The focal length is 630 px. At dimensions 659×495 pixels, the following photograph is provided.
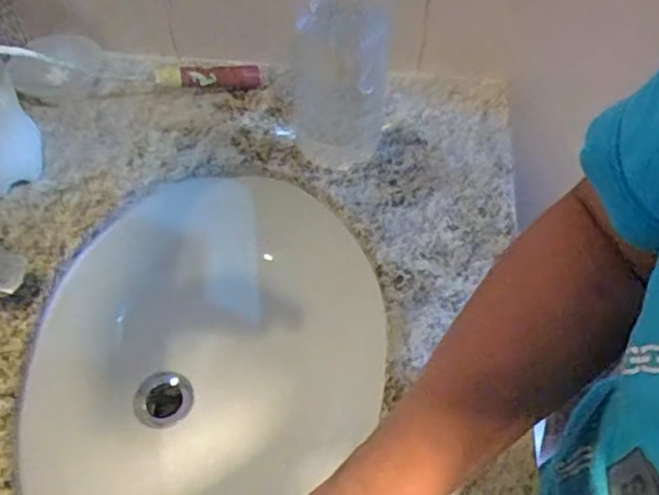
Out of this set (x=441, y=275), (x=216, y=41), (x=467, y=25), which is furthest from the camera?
(x=216, y=41)

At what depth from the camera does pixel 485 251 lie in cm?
62.2

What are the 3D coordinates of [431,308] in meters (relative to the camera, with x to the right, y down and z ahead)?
(0.096, 0.057, 0.586)

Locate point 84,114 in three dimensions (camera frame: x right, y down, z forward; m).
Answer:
(-0.278, -0.151, 0.721)

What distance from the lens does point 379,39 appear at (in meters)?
0.559

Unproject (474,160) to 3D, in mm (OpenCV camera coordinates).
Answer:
(160, -96, 693)

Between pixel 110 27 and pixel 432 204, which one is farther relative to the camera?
pixel 110 27

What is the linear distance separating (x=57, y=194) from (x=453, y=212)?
1.354 feet

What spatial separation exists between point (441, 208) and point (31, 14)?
0.550 metres

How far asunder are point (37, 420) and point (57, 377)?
47 mm

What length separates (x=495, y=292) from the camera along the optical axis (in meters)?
0.359

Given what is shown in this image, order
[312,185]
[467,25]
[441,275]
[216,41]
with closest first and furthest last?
[441,275] → [312,185] → [467,25] → [216,41]

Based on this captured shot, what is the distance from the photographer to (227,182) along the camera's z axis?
0.701 metres

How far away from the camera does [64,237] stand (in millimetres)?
627

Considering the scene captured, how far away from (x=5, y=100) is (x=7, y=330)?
0.751 feet

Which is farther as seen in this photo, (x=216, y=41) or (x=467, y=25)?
(x=216, y=41)

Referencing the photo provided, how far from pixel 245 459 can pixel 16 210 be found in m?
0.348

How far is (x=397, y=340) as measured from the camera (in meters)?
0.563

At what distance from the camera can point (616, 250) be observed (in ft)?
1.153

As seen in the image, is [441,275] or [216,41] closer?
[441,275]

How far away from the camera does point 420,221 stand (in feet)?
2.110

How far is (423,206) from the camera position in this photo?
2.142 feet

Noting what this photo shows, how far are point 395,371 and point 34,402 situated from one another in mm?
390
